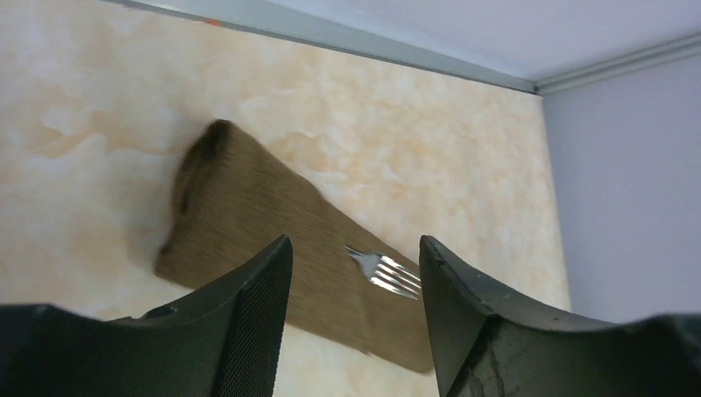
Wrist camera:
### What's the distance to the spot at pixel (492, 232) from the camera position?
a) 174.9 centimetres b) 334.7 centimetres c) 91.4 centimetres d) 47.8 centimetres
d

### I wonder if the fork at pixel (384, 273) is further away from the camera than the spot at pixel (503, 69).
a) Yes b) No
b

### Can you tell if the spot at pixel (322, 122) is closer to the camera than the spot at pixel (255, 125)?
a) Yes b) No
b

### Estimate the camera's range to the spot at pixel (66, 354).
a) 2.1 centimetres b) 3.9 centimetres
b

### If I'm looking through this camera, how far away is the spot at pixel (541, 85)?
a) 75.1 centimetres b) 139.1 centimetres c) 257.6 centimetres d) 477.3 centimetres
a

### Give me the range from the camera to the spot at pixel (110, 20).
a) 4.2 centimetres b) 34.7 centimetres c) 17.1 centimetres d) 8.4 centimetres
c

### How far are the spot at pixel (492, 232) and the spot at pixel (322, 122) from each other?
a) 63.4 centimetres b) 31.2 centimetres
b

